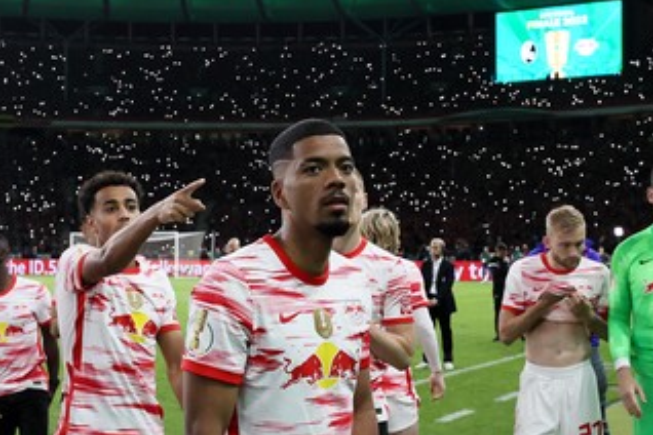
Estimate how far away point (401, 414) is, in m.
6.035
